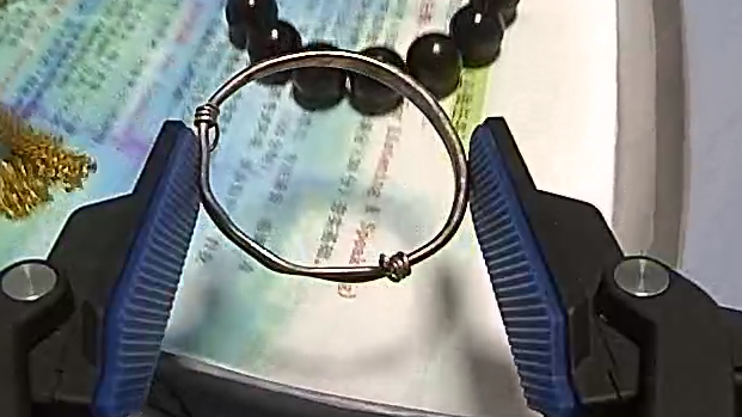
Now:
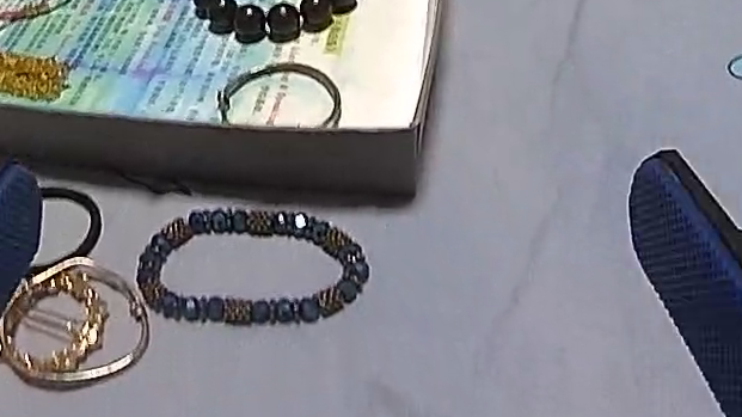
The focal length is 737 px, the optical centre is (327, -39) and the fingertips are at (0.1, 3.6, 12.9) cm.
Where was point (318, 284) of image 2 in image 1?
out of view
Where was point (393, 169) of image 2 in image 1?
out of view
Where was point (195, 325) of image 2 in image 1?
out of view
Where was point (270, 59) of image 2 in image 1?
[351, 146]
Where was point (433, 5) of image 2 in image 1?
[634, 59]
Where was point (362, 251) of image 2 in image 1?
out of view
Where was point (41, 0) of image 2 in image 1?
out of view
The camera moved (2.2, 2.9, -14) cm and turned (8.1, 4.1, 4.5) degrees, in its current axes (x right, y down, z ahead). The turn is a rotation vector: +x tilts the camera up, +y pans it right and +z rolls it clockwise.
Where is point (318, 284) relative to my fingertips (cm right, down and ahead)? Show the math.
Same point in image 1: out of view, so can't triangulate
Depth by eye ≈ 21.3 cm
Right of the camera ≈ -0.3 cm
Down from the camera ≈ 10.0 cm
From the fingertips = (right, down, depth) - fingertips = (-0.3, 10.0, 21.3) - (0.1, 3.6, 12.9) = (-0.4, 6.4, 8.4) cm
Is that point where the fingertips would close? no
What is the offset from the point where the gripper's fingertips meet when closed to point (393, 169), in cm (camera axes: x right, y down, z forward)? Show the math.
Same point in image 1: out of view, so can't triangulate
Depth by eye ≈ 23.3 cm
Right of the camera ≈ 2.1 cm
Down from the camera ≈ 6.8 cm
From the fingertips = (right, down, depth) - fingertips = (2.1, 6.8, 23.3) - (0.1, 3.6, 12.9) = (2.0, 3.2, 10.4) cm
Is that point where the fingertips would close? no
